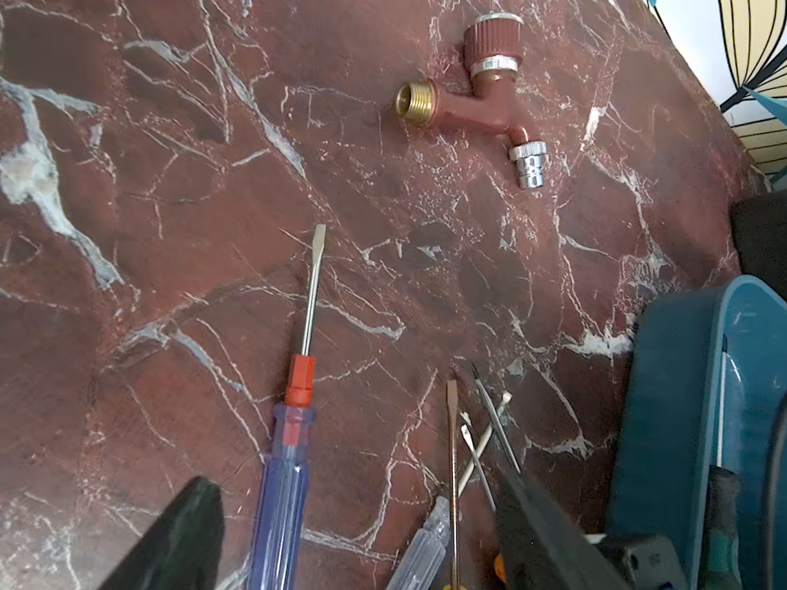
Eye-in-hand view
[request] Setting something down next to the screwdriver at pixel (280, 518) but not between the brown tap fitting at pixel (491, 111) and the screwdriver at pixel (280, 518), which side of the screwdriver at pixel (280, 518) should it go, right or left?
[reply] left
[request] Which way, left or right in the camera's view, would the screwdriver at pixel (280, 518) move if kicked on the side turned toward the brown tap fitting at pixel (491, 111)?
[reply] left
